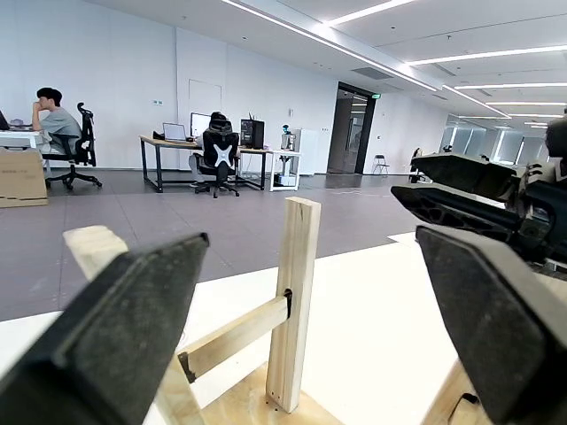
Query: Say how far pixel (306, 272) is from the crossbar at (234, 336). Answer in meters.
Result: Approx. 0.078 m
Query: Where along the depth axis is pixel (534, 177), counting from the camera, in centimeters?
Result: Approx. 17.0 cm
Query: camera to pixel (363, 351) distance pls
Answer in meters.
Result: Approx. 0.385 m
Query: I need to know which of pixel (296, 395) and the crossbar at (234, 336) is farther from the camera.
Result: Pixel (296, 395)
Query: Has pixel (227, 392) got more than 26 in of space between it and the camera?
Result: Nope
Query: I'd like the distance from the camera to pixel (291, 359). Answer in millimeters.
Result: Approx. 263 mm
